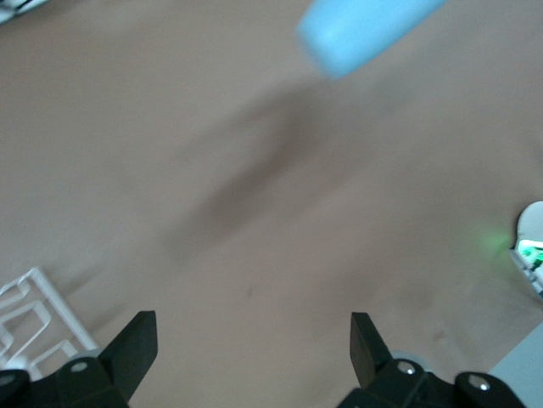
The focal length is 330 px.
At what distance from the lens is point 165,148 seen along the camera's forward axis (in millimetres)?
651

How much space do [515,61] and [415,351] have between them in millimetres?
750

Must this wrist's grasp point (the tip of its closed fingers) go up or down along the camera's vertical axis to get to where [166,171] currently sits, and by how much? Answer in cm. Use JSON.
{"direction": "up", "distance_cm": 13.4}

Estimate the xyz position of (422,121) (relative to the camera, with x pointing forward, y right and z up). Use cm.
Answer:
(76.1, 34.6, 19.9)

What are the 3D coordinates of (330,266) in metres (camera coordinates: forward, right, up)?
(0.711, 0.122, -0.127)

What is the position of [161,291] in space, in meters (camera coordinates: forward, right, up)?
(0.643, -0.221, -0.163)

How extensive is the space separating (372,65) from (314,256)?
0.447 m

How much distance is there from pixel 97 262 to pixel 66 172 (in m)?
0.180

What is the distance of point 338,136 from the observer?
28.36 inches

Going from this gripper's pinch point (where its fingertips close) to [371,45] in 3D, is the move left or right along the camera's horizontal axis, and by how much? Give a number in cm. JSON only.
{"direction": "right", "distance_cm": 11.1}

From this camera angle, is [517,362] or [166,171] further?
[517,362]

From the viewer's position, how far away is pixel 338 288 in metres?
0.713

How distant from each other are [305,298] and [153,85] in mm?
533

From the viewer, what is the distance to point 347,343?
716mm

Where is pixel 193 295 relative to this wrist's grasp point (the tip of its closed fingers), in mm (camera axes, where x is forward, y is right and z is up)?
(490, -151, -112)

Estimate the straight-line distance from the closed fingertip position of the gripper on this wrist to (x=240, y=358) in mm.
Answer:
565

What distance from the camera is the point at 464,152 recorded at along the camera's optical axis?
0.781m

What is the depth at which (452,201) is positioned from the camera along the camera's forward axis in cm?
77.2

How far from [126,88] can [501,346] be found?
40.35 inches

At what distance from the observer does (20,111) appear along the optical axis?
60.3 centimetres

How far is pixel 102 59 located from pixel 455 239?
0.853 m

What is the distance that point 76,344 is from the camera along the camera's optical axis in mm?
611

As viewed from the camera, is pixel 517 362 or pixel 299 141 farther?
pixel 517 362

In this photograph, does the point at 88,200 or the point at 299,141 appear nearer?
the point at 88,200

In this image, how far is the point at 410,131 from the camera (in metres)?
0.754
